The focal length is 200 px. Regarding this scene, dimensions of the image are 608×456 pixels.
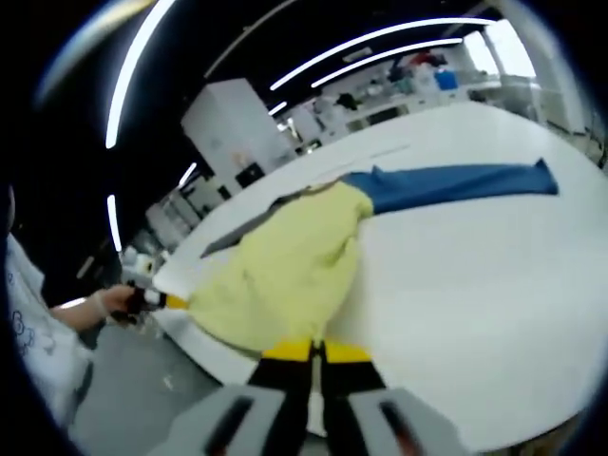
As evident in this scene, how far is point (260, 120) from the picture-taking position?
2797mm

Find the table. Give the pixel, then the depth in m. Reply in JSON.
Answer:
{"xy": [475, 294], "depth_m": 0.119}

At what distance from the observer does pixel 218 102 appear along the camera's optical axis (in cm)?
218.4

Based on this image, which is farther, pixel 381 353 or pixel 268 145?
pixel 268 145

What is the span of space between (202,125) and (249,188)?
7.712 feet

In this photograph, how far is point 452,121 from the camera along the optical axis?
0.444 meters

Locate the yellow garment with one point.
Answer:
[285, 265]

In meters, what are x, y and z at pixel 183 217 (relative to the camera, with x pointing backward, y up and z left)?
(-5.194, 0.871, 3.996)

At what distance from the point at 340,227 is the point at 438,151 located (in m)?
0.295

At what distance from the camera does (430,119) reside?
22.23 inches

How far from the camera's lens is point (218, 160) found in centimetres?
286.0

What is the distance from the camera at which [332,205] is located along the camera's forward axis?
1.156ft

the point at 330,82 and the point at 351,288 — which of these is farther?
the point at 330,82

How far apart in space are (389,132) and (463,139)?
386mm

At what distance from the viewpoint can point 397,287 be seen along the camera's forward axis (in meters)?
0.172

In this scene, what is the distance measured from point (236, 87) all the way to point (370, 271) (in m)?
3.766

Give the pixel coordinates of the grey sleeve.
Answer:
(242,232)

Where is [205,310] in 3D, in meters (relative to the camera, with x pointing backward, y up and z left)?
(-0.309, -0.118, 0.194)

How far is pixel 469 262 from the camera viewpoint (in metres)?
0.142

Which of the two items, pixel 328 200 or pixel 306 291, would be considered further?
pixel 328 200

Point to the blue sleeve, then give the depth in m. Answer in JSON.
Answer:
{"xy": [457, 183], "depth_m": 0.218}
